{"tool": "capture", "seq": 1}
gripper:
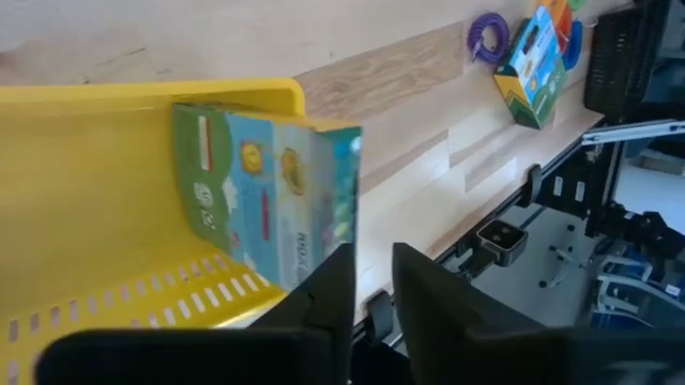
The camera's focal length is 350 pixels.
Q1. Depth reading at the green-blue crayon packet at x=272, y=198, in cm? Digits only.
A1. 13.0

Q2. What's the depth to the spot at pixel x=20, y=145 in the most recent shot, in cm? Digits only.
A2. 14.3

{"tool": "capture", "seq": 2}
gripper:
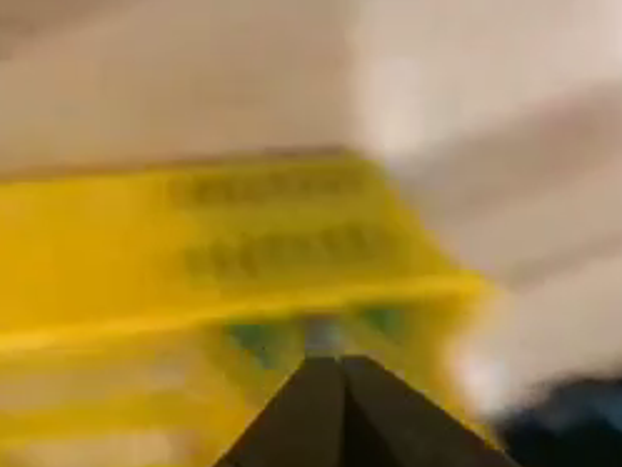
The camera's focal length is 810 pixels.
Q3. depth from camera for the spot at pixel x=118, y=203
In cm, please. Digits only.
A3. 20.8

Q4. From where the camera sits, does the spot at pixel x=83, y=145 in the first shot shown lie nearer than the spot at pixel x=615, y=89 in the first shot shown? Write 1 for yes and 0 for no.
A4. 1

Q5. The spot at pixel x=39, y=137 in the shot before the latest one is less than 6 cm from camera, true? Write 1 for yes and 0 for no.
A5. 0

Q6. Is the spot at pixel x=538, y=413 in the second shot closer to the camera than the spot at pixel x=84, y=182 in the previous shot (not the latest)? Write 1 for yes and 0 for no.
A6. 0

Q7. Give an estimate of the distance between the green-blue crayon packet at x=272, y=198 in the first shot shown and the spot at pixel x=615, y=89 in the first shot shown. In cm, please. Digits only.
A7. 55.9

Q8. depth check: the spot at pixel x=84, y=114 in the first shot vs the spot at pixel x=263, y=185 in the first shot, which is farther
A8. spot at pixel x=84, y=114 in the first shot

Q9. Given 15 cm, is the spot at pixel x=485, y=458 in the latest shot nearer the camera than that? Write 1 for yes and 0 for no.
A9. 1

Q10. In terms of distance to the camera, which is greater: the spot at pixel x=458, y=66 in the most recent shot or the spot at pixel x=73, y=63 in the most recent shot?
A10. spot at pixel x=458, y=66 in the most recent shot

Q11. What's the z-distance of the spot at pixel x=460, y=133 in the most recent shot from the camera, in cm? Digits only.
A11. 24.5

